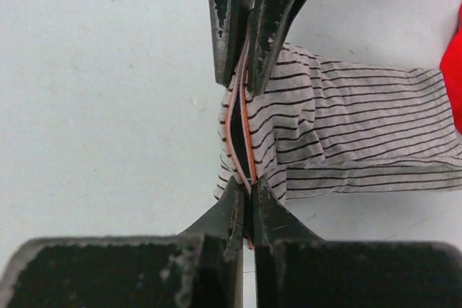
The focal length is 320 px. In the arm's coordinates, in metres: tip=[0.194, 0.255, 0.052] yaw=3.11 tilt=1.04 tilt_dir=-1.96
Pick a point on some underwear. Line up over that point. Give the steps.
Underwear: pixel (370, 131)
Where the gripper would land: (215, 179)
Gap right in the image ~ 0.113 m
Gap up in the image ~ 0.033 m
Image right, in the arm's axes = (cos(yaw), sin(yaw)) = (cos(3.11), sin(3.11)) = (-1.000, 0.032)
Image up, in the arm's axes = (-sin(yaw), cos(yaw)) = (-0.032, -1.000)
Move = gap right * image right + gap up * image up = 0.113 * (-1.000, 0.032) + 0.033 * (-0.032, -1.000) = (-0.114, -0.029) m
Goal = tip + move = (0.194, 0.255) + (-0.114, -0.029) = (0.080, 0.226) m
Distance to move = sqrt((-0.114)**2 + (-0.029)**2) = 0.118 m
Lined up before the move (within 0.02 m)? 0.118 >= 0.02, so no
